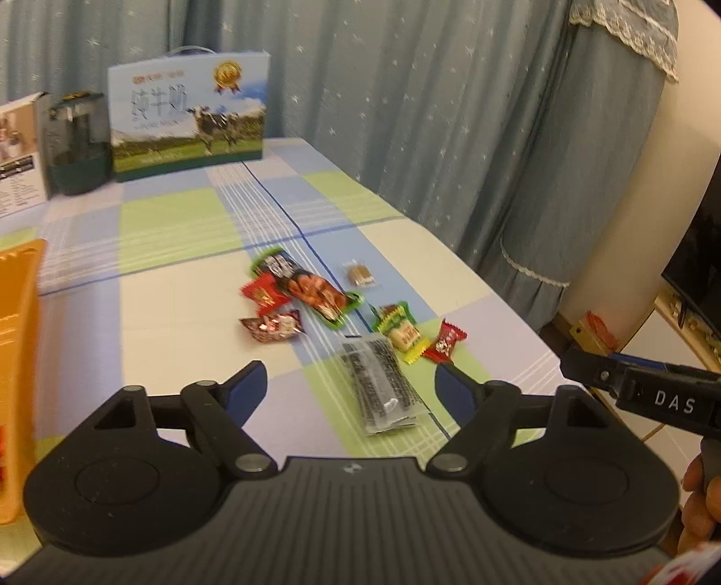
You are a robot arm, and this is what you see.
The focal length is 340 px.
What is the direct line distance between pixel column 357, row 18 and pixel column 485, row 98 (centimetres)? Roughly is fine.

53 cm

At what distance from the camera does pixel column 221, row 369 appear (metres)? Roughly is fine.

0.25 m

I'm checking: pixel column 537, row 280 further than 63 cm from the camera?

Yes

